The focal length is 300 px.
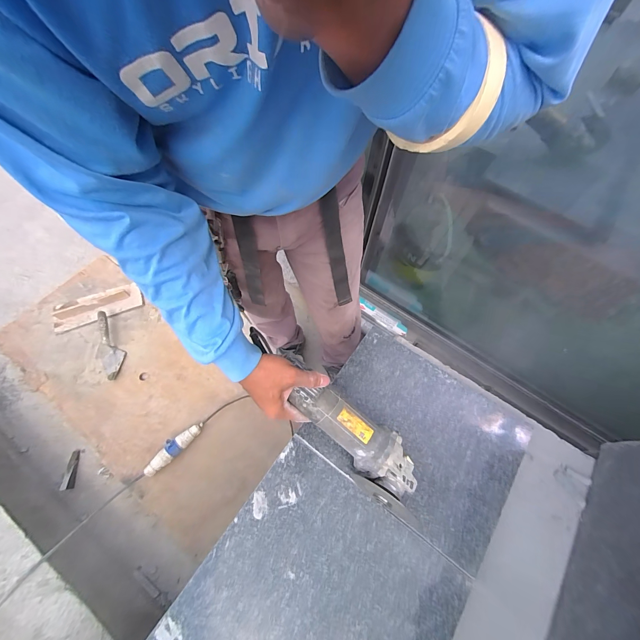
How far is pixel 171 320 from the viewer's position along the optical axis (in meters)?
0.35

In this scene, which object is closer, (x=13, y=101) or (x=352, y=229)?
(x=13, y=101)

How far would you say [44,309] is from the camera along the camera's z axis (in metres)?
1.26

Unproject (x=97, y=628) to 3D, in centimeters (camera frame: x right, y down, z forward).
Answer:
(-54.7, 75.9, 73.7)

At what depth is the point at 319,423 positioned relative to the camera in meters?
0.43

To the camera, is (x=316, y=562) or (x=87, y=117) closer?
(x=87, y=117)

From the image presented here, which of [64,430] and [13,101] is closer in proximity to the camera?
[13,101]

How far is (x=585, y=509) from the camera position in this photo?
0.50 meters

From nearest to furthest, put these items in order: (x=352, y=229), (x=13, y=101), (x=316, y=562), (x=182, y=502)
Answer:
(x=13, y=101), (x=316, y=562), (x=352, y=229), (x=182, y=502)

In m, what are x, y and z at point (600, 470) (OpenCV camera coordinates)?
(0.483, 0.258, 0.515)

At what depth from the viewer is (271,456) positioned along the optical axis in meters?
1.06

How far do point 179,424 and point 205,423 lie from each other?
0.10m

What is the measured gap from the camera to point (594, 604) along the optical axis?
16.14 inches

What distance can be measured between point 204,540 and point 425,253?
1.11 meters

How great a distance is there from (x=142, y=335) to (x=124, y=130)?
117.4 centimetres

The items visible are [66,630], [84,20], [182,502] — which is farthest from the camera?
[182,502]

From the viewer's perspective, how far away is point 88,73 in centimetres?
18.6

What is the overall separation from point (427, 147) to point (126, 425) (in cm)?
125.5

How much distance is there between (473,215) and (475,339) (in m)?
0.37

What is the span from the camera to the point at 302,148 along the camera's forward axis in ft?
0.93

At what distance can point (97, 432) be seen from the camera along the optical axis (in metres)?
1.07

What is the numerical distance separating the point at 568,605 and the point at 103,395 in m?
1.37

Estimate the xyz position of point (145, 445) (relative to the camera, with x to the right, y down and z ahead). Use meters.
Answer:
(-0.607, 0.438, 1.041)
